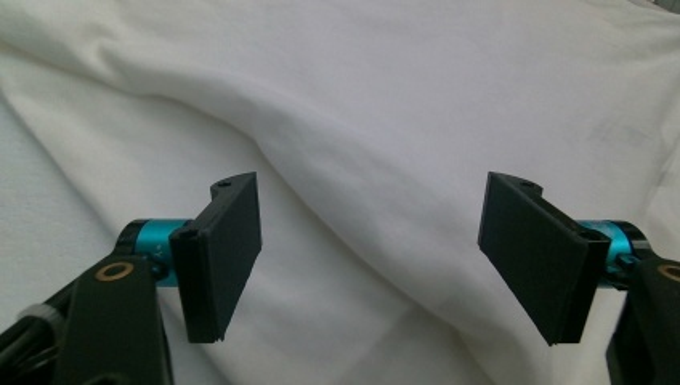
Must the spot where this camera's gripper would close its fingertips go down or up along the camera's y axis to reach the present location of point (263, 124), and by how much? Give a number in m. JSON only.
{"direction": "up", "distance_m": 0.033}

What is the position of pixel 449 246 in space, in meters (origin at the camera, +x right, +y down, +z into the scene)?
(0.044, 0.022, 0.140)

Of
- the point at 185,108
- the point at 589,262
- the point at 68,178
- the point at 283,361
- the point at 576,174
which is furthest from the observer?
the point at 576,174

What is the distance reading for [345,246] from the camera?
0.431ft

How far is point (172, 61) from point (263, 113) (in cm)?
6.9

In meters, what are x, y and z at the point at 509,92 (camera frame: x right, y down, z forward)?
(0.105, -0.063, 0.216)

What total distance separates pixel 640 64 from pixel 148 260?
36.8 cm

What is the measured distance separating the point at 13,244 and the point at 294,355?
0.094m

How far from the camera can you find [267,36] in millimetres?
200

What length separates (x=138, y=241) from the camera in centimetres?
7.7

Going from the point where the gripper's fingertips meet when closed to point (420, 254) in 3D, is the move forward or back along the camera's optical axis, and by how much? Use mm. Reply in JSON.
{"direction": "forward", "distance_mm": 21}

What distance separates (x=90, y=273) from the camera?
0.213ft

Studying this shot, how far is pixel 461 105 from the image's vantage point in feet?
0.649

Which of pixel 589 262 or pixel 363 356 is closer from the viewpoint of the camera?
pixel 589 262

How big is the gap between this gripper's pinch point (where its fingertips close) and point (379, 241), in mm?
25

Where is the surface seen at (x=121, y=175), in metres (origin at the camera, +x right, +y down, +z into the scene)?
(-0.082, -0.006, 0.129)

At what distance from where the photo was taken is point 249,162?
0.142 meters

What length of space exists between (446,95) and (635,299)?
0.156 m

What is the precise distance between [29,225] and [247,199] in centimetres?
7.9

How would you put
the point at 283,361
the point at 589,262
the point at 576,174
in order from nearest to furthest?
the point at 589,262 < the point at 283,361 < the point at 576,174

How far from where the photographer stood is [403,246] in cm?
13.6

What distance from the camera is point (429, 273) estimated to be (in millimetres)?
130

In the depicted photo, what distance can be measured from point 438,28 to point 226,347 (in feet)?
0.791

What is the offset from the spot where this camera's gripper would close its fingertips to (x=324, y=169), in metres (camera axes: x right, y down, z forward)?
(-0.016, -0.017, 0.027)

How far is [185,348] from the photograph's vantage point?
9.9cm

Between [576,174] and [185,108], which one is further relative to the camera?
[576,174]
